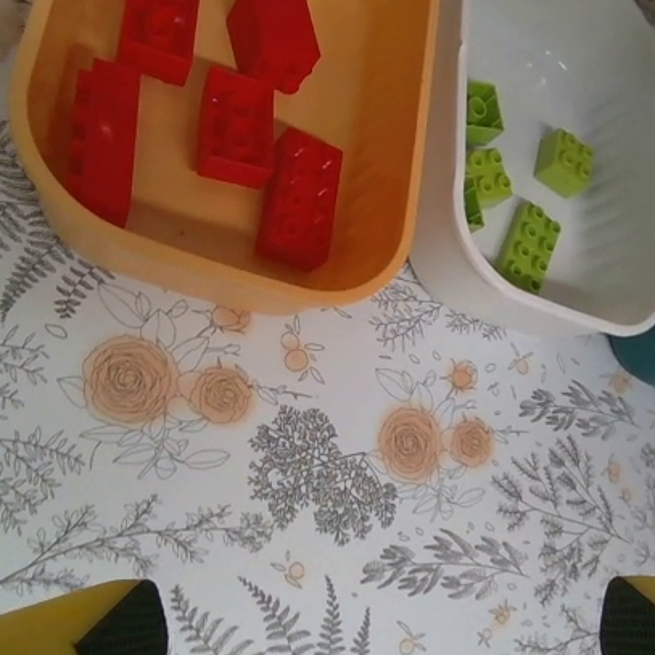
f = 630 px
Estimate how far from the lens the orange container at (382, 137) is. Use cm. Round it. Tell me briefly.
Close to 32 centimetres.
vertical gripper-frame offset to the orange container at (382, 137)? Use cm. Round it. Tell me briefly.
Should be 4 centimetres up.
